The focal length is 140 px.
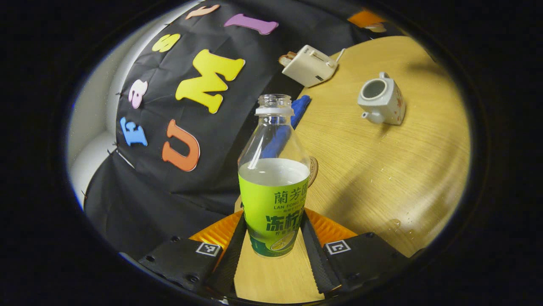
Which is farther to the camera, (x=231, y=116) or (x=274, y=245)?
(x=231, y=116)

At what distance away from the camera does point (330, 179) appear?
0.232m

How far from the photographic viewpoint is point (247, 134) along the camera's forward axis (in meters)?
0.643

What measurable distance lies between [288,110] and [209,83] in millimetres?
619

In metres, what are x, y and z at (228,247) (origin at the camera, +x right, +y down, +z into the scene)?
(-0.030, 0.073, 0.072)

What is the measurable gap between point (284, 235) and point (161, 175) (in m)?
0.914

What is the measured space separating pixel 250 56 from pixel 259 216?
0.697m

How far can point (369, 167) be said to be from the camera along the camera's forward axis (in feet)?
0.544

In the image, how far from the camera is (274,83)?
0.539m

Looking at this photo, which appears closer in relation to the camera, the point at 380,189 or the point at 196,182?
the point at 380,189

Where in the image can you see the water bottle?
(273, 187)

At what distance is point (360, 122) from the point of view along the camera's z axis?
0.705 feet

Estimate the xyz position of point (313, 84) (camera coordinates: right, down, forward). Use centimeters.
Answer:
(16.9, -32.6, 45.4)

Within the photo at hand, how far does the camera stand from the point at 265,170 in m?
0.092

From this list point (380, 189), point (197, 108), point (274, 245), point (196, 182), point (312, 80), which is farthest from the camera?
point (196, 182)

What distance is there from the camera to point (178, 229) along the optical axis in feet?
1.962

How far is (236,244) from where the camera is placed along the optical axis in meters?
0.084

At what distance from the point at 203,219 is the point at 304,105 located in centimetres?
93.0
